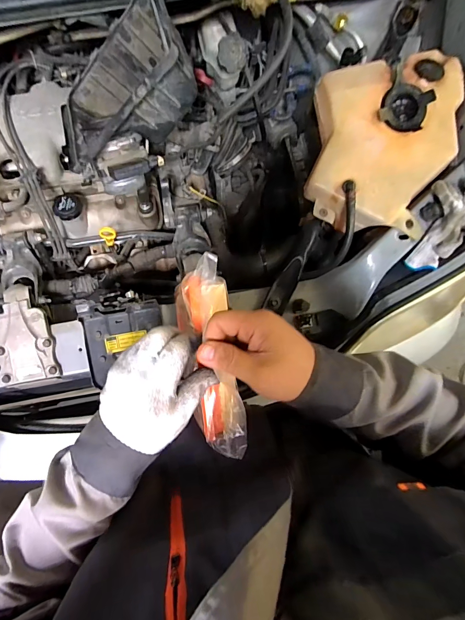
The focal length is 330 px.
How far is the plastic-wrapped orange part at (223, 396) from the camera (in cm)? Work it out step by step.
Opposite edges: (202, 254), (233, 459)
Physical size ≈ 21.2 cm
Apparent size = √((233 − 202)² + (459 − 254)²) = 207 px
Depth = focal length × physical size ÷ apparent size = 330 × 21.2 ÷ 207 = 33.8 cm
